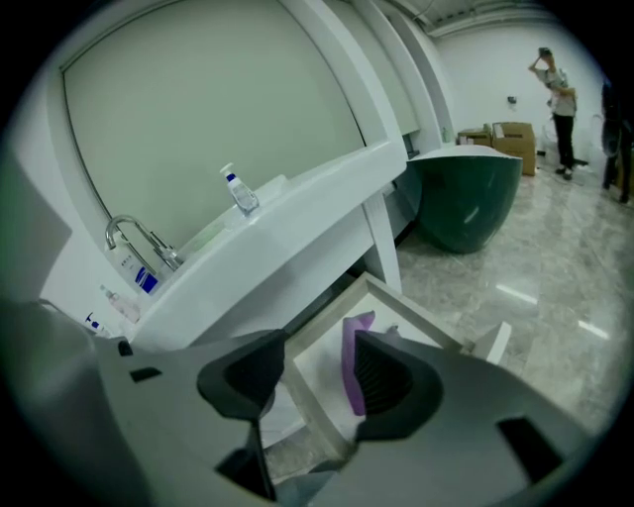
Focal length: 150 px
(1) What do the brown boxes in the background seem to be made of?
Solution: They seem to be made of cardboard.
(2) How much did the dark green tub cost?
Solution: The photo doesn't show the tub's price, so I can't tell.
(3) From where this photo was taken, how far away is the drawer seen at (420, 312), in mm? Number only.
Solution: 208
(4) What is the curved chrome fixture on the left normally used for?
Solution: Running water into a sink
